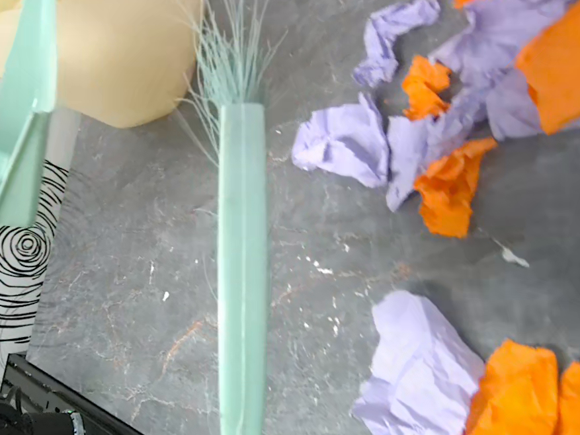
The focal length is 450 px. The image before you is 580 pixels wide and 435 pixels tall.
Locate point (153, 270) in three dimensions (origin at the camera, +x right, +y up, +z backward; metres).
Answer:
(-0.157, -0.057, -0.488)

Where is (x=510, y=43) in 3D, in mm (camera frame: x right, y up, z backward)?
(128, 95, -297)

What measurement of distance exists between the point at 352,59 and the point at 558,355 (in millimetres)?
255

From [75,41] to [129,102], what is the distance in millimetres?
100

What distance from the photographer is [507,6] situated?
30.3 cm

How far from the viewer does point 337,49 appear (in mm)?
400

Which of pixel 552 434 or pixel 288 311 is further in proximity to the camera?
pixel 288 311

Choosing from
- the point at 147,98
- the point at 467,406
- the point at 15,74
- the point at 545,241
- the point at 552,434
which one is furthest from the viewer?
the point at 147,98

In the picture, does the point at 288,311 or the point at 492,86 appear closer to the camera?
the point at 492,86

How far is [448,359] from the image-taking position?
0.816ft

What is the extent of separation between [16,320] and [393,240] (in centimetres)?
70.9

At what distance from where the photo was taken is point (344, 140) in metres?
0.36

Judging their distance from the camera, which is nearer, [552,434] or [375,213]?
[552,434]

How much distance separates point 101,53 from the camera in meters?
0.46

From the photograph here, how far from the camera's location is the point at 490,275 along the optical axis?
269 millimetres

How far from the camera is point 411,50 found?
0.35m

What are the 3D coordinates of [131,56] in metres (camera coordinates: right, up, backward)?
(-0.173, 0.160, -0.482)

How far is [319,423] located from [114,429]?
10.88 inches

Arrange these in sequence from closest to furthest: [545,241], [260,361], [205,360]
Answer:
[260,361], [545,241], [205,360]

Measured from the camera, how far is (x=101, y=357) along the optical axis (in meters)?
0.51

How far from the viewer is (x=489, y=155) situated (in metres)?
0.29

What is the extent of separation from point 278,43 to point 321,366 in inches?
11.51

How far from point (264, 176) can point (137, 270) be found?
462mm
